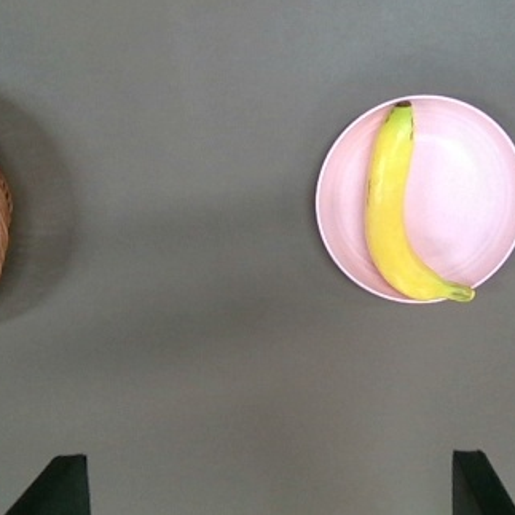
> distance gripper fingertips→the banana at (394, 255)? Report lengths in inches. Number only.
16.7
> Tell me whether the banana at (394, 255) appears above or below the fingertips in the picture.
above
